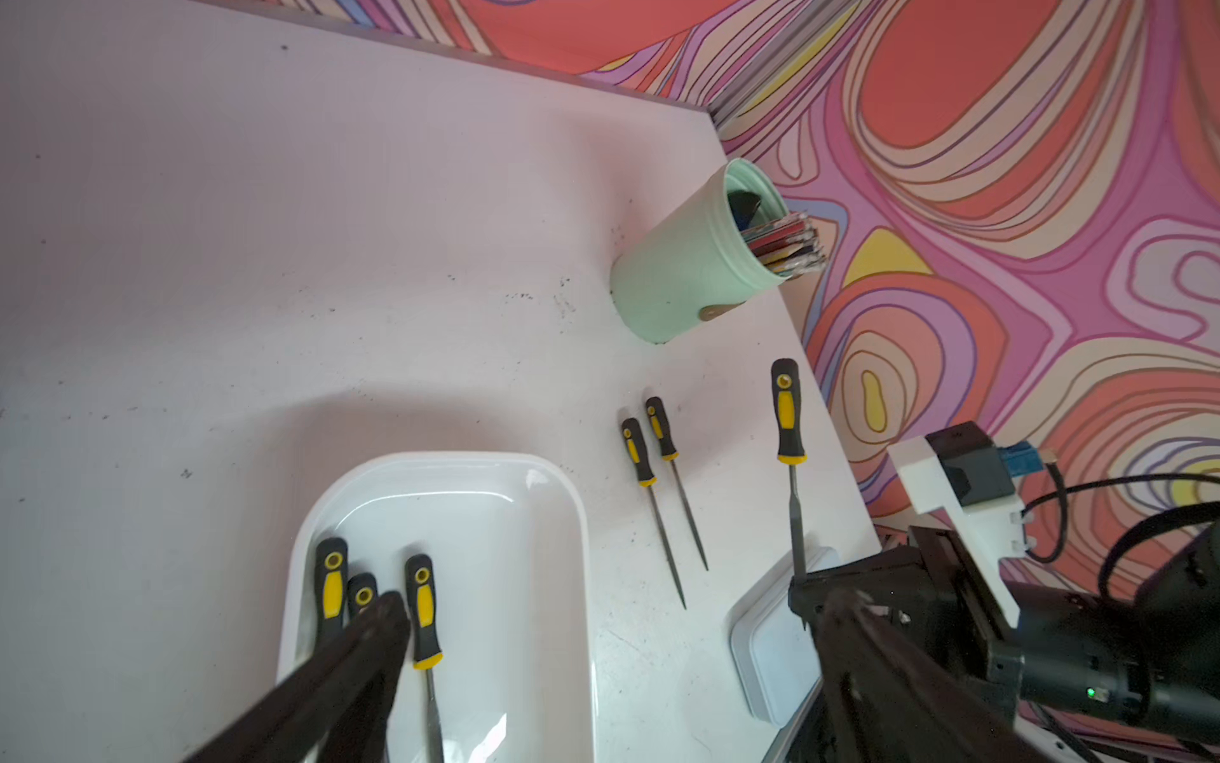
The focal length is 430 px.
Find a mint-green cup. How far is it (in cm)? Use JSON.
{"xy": [688, 274], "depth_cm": 38.3}
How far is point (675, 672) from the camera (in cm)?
38.1
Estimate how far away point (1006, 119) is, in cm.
50.9
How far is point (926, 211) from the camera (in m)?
0.582
